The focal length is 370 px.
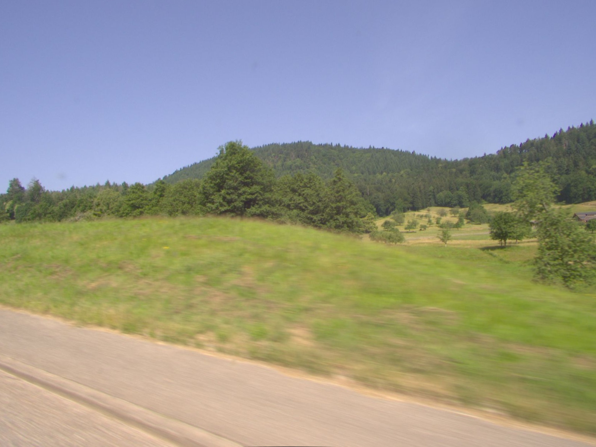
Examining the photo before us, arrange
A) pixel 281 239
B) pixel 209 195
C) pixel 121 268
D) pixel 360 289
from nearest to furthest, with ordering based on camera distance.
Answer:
pixel 360 289, pixel 121 268, pixel 281 239, pixel 209 195

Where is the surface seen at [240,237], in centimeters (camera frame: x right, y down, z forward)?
(-144, 33, 906)

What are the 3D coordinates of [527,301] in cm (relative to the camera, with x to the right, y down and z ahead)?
(330, 108, 534)

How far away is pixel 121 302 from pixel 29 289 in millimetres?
2934

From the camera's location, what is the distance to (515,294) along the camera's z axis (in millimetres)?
5802

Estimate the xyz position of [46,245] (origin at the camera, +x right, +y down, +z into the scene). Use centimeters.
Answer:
(-743, 62, 1058)

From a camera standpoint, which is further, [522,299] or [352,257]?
[352,257]

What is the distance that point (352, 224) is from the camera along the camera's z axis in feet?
188

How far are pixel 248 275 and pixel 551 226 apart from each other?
134 ft

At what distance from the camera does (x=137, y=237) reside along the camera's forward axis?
9.69 meters

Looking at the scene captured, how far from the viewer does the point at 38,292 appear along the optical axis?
271 inches

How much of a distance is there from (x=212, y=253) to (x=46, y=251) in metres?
5.45

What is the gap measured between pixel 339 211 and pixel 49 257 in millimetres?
53540

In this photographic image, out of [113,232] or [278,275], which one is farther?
[113,232]

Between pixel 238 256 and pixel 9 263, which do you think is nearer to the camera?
pixel 238 256

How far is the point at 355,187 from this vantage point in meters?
59.3

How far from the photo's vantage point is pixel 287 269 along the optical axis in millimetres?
6221

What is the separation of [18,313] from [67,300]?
106cm

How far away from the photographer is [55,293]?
681 centimetres

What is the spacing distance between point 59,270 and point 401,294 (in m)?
7.47

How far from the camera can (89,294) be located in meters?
6.45

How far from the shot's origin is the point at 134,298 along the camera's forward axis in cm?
591

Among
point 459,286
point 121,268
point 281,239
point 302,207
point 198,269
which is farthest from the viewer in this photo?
point 302,207
